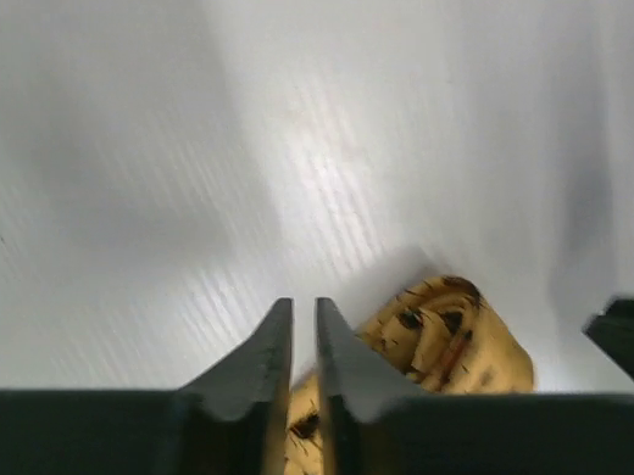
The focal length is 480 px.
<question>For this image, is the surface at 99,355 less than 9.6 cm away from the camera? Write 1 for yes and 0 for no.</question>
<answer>0</answer>
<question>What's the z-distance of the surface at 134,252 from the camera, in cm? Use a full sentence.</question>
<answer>The camera is separated from the surface at 134,252 by 17.4 cm.</answer>
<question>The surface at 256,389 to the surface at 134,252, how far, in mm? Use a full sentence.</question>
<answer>The distance of the surface at 256,389 from the surface at 134,252 is about 113 mm.</answer>
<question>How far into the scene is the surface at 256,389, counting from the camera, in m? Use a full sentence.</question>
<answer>The z-distance from the camera to the surface at 256,389 is 0.079 m.</answer>
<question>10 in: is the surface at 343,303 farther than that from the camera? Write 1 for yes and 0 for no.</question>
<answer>0</answer>
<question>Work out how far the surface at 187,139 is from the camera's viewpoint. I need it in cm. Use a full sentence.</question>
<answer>The surface at 187,139 is at a depth of 16.9 cm.</answer>
